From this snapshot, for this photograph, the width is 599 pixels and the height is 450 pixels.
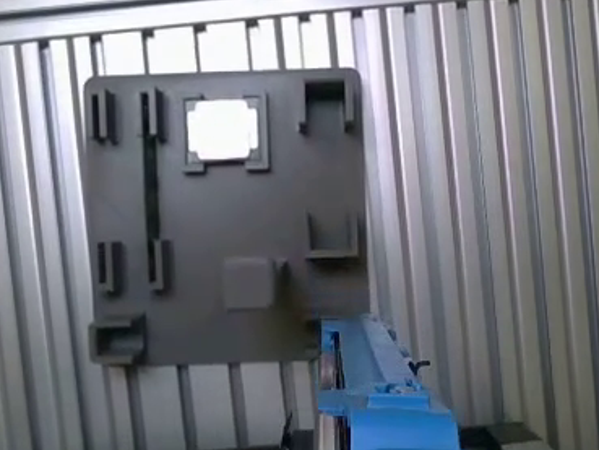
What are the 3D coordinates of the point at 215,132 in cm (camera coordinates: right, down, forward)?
(-6.1, -6.6, 47.2)

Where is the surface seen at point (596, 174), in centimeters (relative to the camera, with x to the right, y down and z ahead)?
(22.6, -3.8, 48.4)

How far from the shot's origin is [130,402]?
48.0 cm

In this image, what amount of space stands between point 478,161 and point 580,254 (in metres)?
0.105

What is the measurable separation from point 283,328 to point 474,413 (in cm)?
15.9

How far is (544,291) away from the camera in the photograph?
480mm

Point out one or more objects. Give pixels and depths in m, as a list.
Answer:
- small white-topped square chip (223, 129): 0.472 m
- ribbed aluminium bench (578, 189): 0.484 m
- grey fixture tray (224, 212): 0.481 m

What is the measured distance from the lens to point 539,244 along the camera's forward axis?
482mm

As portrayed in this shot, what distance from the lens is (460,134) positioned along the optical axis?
48.8 cm

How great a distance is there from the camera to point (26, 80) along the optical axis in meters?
0.494

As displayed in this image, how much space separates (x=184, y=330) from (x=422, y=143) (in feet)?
0.745

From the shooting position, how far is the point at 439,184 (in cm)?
48.6

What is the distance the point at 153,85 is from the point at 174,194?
0.271ft

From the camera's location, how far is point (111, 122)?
1.574 feet

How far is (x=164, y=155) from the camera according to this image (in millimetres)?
482
